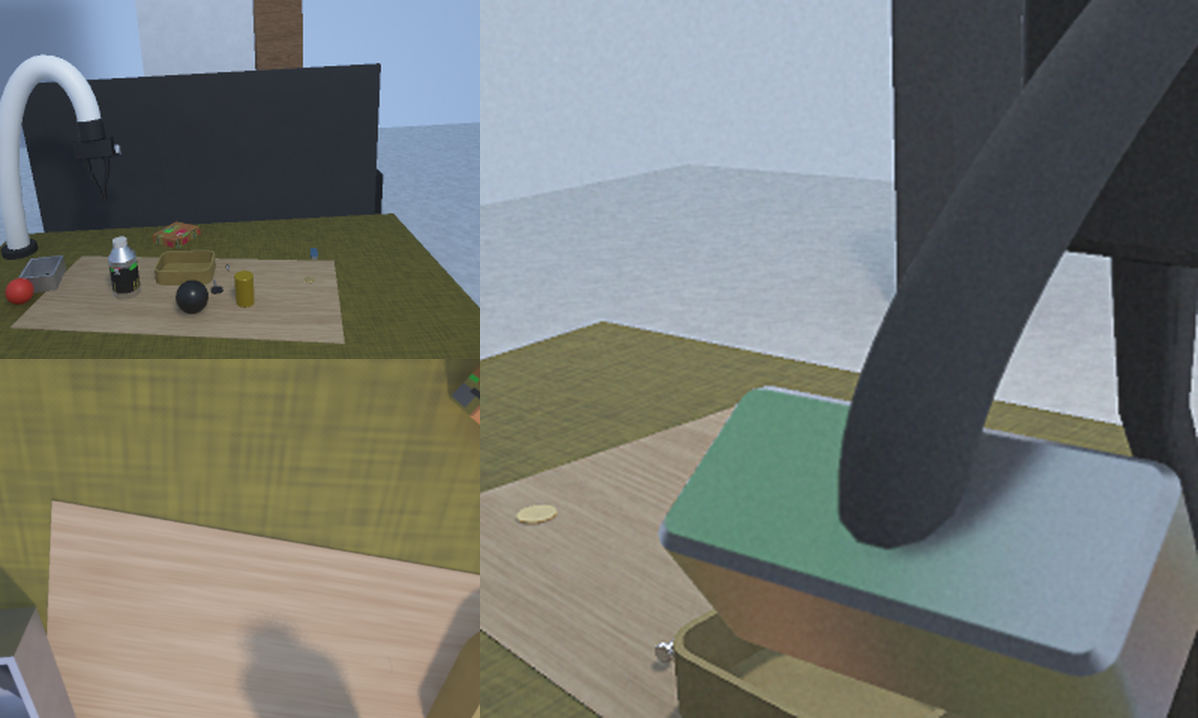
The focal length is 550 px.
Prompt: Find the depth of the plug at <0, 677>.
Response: 31.2 cm

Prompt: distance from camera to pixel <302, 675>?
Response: 33.2 cm

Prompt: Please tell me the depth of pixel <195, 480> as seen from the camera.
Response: 26.2 cm

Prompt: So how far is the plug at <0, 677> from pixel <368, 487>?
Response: 23.3 cm

